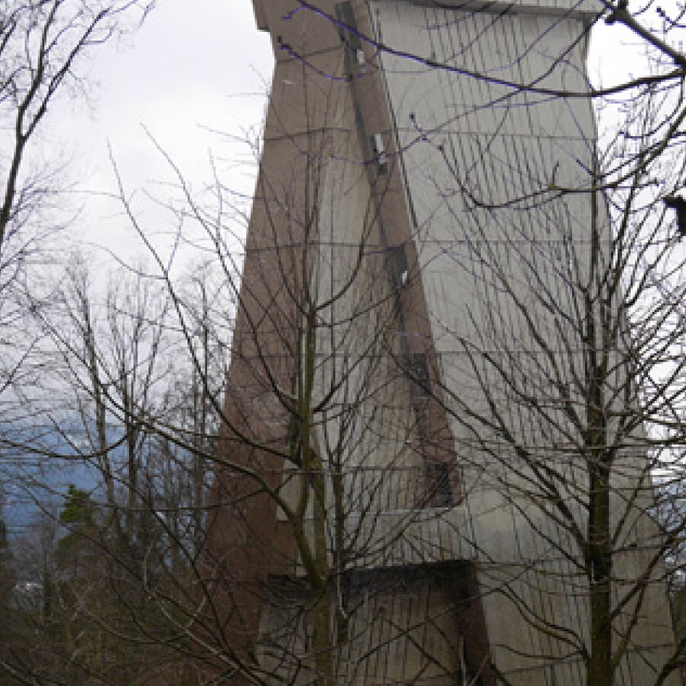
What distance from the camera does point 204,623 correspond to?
18.4 ft

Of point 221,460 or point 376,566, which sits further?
point 376,566

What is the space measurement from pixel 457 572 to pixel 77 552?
623cm

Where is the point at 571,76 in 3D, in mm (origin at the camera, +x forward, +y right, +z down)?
(15128, 2748, -3190)

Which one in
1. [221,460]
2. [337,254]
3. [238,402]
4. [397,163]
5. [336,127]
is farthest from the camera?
[397,163]

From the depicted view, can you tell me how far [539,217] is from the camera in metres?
10.5

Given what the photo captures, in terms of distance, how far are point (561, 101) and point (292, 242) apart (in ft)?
25.0

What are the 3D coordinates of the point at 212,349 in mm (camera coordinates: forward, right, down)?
(7263, -746, 41)

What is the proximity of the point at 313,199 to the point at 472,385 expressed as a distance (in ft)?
16.7

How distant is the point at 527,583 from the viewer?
364 inches

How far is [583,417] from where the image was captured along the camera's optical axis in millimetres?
6679

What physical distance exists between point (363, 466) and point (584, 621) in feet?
29.8

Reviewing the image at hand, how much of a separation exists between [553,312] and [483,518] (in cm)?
706

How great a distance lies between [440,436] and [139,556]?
90.2 inches

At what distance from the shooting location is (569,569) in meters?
13.2

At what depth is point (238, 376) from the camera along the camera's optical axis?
10075 millimetres

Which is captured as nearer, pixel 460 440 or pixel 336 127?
pixel 460 440

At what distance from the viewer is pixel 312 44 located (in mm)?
15195

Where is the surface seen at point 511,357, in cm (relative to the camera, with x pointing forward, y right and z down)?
(782, 105, 9)

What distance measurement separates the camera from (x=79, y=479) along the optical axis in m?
35.7

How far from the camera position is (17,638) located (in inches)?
583

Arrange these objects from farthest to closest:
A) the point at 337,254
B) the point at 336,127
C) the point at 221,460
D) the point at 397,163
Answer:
the point at 397,163
the point at 337,254
the point at 336,127
the point at 221,460

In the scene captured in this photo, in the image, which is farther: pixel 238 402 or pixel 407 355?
pixel 407 355
